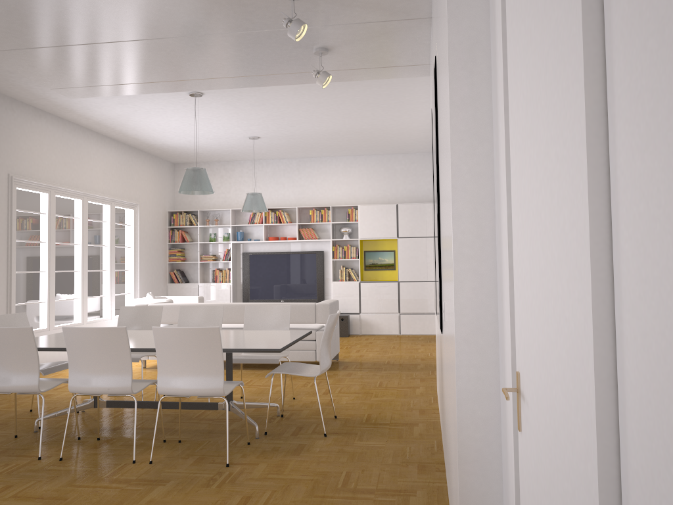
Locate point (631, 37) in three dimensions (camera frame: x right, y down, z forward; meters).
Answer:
(0.39, -0.27, 0.77)

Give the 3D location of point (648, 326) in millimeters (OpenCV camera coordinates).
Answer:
(390, 108, 728)

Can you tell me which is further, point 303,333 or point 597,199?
point 303,333

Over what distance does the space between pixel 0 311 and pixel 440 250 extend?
5865 mm

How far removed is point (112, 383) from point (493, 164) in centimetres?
306

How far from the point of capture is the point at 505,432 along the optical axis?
2.07m

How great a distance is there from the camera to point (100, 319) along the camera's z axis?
30.4 feet

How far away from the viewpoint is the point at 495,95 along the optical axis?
2137 mm

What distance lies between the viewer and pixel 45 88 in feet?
23.0

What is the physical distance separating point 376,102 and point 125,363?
16.7 feet

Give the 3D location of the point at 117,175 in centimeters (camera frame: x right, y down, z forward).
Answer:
(-371, -110, 988)

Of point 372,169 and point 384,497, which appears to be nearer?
point 384,497

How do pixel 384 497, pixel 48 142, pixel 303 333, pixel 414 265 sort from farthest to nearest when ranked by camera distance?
pixel 414 265
pixel 48 142
pixel 303 333
pixel 384 497

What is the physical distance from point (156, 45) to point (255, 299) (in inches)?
276

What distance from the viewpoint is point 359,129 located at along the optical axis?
9388 mm

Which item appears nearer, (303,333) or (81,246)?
(303,333)

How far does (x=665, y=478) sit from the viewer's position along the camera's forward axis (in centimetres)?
69

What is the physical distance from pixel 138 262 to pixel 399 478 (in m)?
8.00

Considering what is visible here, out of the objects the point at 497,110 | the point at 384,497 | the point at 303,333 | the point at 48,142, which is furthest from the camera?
the point at 48,142

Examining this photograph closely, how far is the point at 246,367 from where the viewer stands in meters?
7.69

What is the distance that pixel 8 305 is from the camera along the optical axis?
23.6 ft

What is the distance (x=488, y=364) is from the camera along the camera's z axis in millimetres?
2206

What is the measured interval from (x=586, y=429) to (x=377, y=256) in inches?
411
